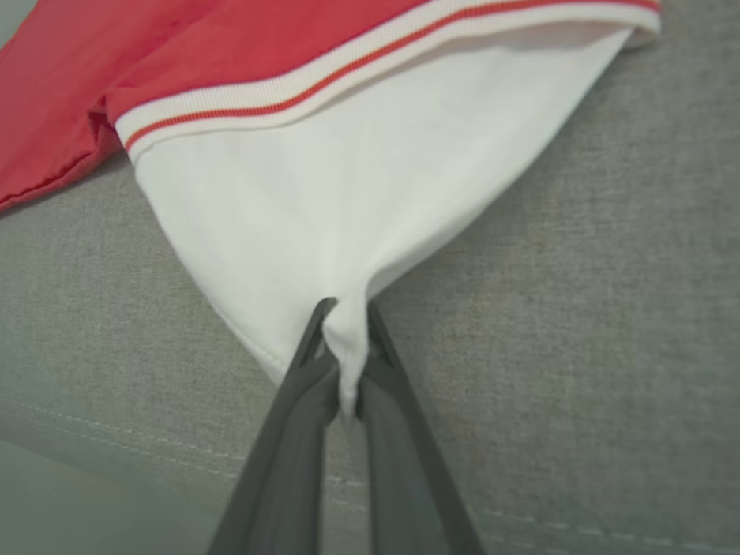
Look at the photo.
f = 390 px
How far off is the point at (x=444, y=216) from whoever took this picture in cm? It's roughly 8.9 cm from the lens.
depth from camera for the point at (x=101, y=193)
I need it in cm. The camera is 15.9 cm from the point at (x=101, y=193).
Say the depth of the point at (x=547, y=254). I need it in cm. 8.8 cm.
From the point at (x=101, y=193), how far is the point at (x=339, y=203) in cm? Straight line: 12.4 cm.
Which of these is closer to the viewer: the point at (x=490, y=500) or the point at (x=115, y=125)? Pretty sure it's the point at (x=490, y=500).
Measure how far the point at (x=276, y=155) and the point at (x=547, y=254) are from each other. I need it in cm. Straight line: 7.5 cm.
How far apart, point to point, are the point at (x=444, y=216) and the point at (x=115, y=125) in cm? It comes to 11.2 cm.
